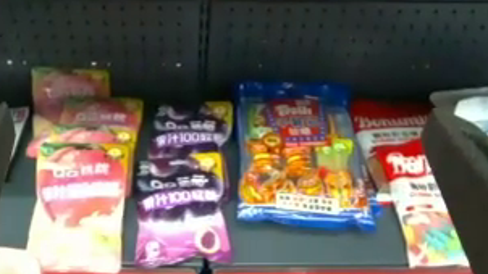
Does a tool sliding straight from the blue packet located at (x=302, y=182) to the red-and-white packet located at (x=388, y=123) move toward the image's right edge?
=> Yes.
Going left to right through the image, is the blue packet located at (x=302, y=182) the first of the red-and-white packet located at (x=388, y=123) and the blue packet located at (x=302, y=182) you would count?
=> Yes.
